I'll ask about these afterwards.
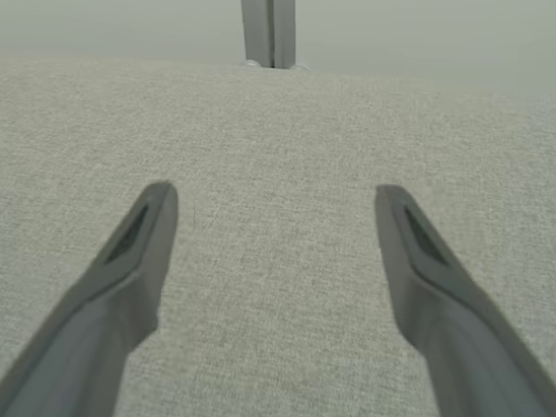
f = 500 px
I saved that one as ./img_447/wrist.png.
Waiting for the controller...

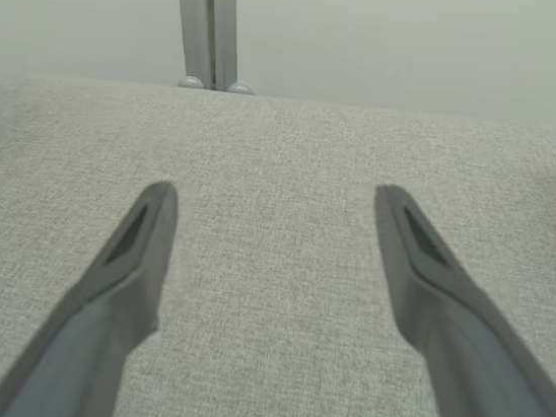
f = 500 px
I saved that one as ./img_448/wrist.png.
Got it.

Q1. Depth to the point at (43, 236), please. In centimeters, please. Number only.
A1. 25.1

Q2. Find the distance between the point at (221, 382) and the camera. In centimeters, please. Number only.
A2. 19.8

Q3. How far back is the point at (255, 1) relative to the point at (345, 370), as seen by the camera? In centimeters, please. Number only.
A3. 43.2

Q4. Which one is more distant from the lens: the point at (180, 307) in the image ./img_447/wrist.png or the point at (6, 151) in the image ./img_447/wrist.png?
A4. point at (6, 151) in the image ./img_447/wrist.png

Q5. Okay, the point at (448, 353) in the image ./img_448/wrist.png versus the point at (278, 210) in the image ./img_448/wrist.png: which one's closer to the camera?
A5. point at (448, 353) in the image ./img_448/wrist.png

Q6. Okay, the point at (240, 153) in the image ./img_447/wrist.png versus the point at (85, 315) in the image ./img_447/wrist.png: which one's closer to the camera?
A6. point at (85, 315) in the image ./img_447/wrist.png

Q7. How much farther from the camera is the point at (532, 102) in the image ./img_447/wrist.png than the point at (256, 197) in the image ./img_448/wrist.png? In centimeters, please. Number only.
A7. 8.9

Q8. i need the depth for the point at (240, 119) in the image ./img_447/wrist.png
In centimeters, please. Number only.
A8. 34.2

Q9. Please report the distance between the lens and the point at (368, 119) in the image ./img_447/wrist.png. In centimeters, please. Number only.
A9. 34.3

